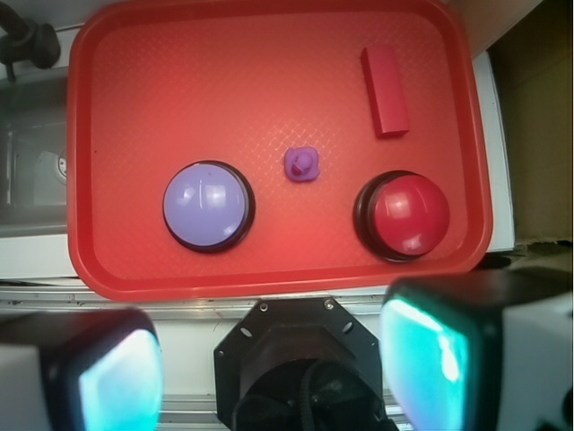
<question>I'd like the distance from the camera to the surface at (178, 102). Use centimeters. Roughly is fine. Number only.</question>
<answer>29</answer>
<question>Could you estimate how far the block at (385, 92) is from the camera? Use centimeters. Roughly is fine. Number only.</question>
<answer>28</answer>
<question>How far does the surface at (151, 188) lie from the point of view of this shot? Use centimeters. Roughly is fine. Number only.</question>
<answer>29</answer>
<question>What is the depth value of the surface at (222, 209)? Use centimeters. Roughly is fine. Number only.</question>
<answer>26</answer>
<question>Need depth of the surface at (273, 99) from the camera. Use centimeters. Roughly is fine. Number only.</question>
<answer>30</answer>
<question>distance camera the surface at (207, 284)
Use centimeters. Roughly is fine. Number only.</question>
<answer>28</answer>
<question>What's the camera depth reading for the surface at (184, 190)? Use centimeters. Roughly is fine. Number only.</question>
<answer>26</answer>
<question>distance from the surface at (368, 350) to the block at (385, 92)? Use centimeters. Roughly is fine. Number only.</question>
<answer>25</answer>
